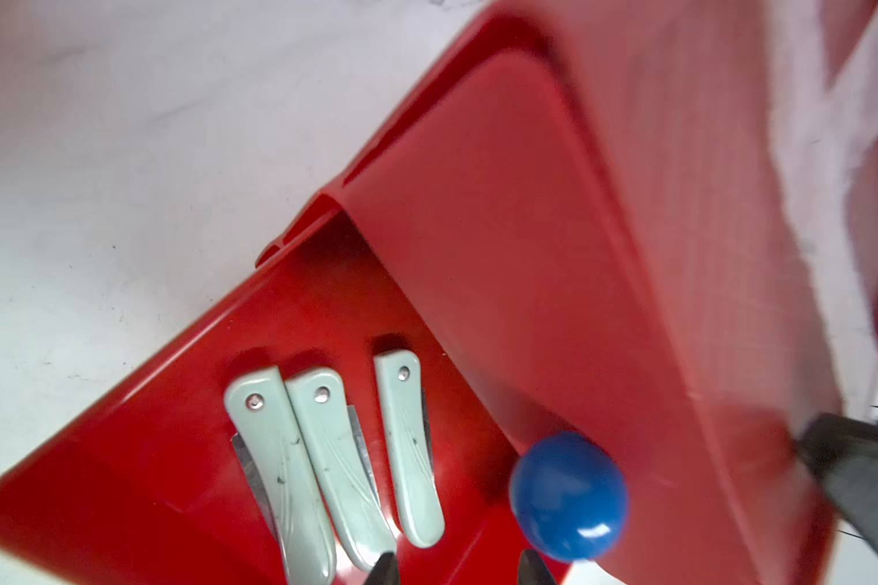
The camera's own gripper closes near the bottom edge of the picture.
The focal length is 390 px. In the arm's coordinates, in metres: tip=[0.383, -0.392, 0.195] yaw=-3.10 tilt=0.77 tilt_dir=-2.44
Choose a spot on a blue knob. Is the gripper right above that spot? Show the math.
Blue knob: at (567, 496)
Spot straight below the gripper: (317, 469)
Gap right in the image ≈ 0.025 m
Gap up in the image ≈ 0.016 m, after correcting for the viewing angle (in raw pixels, the point is below the landing spot)
Image right, in the arm's axes = (cos(yaw), sin(yaw)) = (cos(-3.10), sin(-3.10)) = (-0.999, -0.042)
Image up, in the arm's axes = (-sin(yaw), cos(yaw)) = (0.042, -0.999)
Move = gap right × image right + gap up × image up = 0.025 × (-0.999, -0.042) + 0.016 × (0.042, -0.999) = (-0.024, -0.017) m
Target = tip + move = (0.383, -0.392) + (-0.024, -0.017) = (0.359, -0.409) m
Length of the move = √((-0.024)² + (-0.017)²) = 0.029 m
Lined up (within 0.02 m)? 0.029 ≥ 0.02, so no
